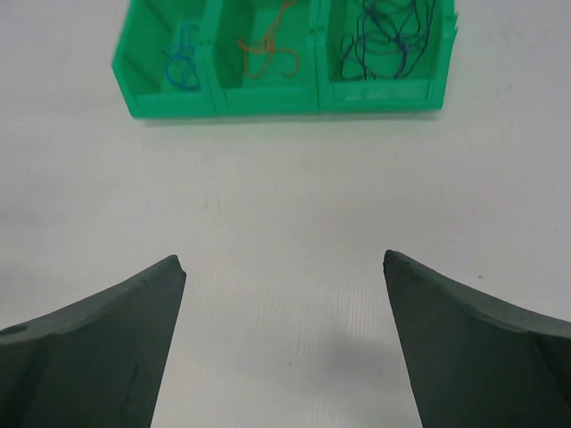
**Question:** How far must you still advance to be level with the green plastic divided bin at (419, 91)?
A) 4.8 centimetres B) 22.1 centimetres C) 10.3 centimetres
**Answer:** B

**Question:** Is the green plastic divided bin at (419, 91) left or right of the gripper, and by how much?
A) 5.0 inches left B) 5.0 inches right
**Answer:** B

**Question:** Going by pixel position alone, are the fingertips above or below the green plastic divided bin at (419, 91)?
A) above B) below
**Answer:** B

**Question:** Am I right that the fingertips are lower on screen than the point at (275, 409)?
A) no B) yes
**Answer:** A

